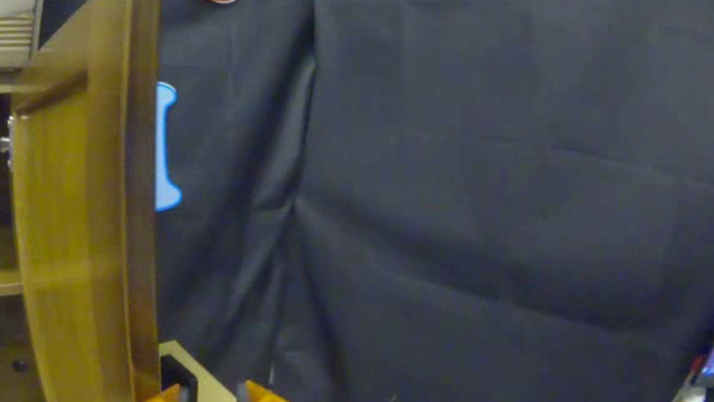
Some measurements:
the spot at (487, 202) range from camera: 69.4 centimetres
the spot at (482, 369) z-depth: 66.7 centimetres
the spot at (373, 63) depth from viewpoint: 80.5 centimetres
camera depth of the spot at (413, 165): 75.1 centimetres
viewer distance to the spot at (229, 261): 74.3 centimetres
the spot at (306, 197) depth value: 83.1 centimetres
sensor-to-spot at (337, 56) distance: 83.8 centimetres
